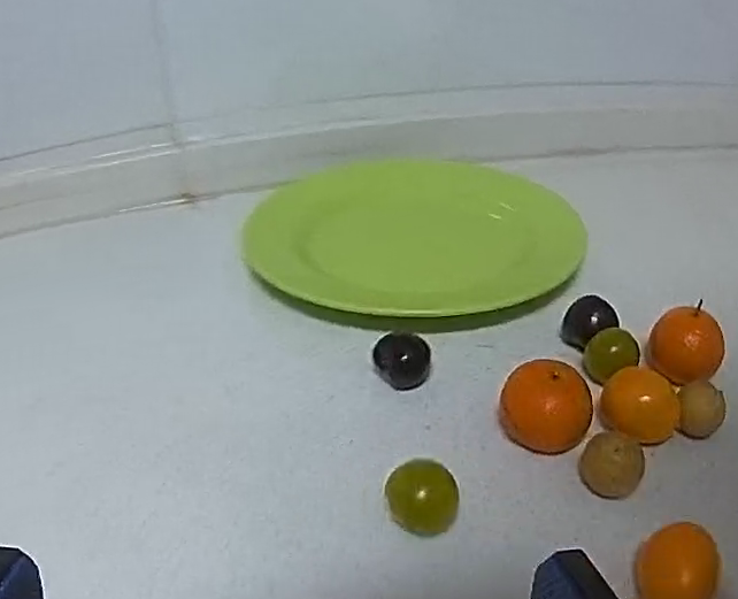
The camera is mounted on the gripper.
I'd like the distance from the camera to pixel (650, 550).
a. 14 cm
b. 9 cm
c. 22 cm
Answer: c
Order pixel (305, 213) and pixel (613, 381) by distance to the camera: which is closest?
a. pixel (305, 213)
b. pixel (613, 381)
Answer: b
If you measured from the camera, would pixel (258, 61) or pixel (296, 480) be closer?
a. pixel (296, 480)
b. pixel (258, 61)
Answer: a
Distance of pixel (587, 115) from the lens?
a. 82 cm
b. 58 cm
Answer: b
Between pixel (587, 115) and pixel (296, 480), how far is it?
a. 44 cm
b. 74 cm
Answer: a
